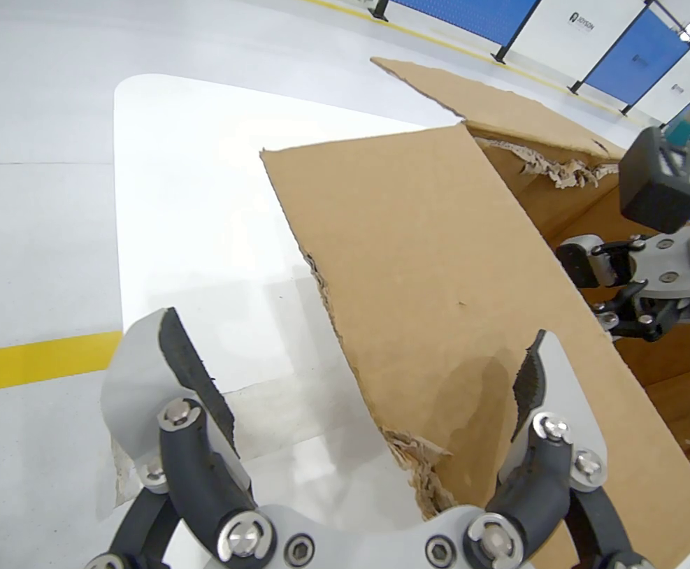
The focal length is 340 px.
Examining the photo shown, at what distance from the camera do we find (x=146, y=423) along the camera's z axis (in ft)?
0.269

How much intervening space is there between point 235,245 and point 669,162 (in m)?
0.300

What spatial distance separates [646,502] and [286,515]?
143 millimetres

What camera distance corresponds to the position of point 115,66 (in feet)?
4.566

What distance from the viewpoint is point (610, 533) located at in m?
0.061

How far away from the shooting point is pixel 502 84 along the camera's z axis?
3.055 meters

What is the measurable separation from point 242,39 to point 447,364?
7.271ft

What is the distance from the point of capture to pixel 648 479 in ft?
0.364

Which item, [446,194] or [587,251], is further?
[587,251]

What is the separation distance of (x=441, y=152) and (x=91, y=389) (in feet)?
3.084

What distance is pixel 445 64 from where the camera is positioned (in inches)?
108.14

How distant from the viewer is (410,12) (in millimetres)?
2833

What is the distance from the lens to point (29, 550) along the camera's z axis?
1.882 ft

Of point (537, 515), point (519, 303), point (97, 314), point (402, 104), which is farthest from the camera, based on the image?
point (402, 104)

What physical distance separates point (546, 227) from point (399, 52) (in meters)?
2.683

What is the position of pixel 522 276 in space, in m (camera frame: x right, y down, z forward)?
(0.080, -0.004, 0.146)

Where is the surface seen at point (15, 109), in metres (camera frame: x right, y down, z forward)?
(-1.083, -0.577, 1.120)

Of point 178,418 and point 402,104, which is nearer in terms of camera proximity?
point 178,418

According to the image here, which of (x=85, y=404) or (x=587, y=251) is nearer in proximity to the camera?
(x=587, y=251)

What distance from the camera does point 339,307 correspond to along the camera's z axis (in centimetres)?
12.6

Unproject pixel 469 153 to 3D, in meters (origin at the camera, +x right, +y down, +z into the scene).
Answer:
(0.067, -0.070, 0.181)

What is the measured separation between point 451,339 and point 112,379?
0.111m

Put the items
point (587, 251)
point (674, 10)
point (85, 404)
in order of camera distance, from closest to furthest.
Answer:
point (587, 251) → point (85, 404) → point (674, 10)
